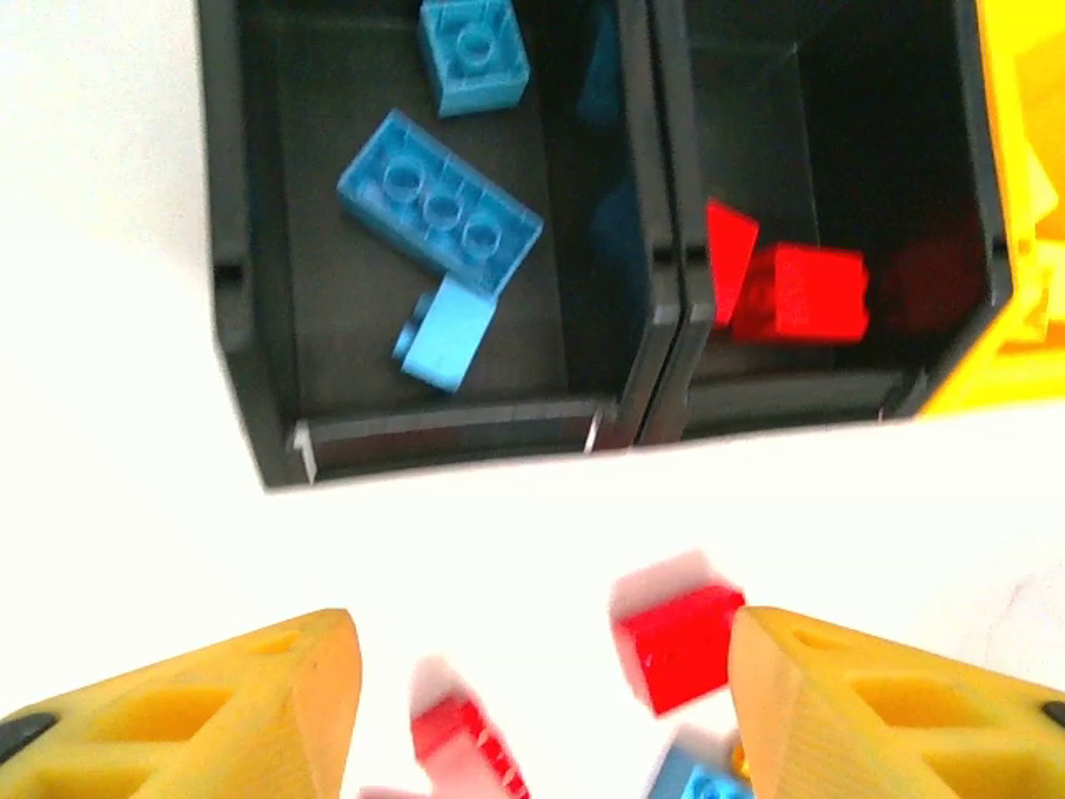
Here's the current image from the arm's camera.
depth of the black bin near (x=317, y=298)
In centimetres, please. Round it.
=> 23 centimetres
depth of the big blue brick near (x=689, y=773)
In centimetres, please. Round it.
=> 24 centimetres
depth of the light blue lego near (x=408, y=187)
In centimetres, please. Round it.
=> 22 centimetres
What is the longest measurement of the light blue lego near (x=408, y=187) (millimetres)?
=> 65 millimetres
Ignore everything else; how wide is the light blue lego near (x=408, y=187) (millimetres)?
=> 36 millimetres
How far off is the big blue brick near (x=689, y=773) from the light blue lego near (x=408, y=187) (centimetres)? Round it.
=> 23 centimetres
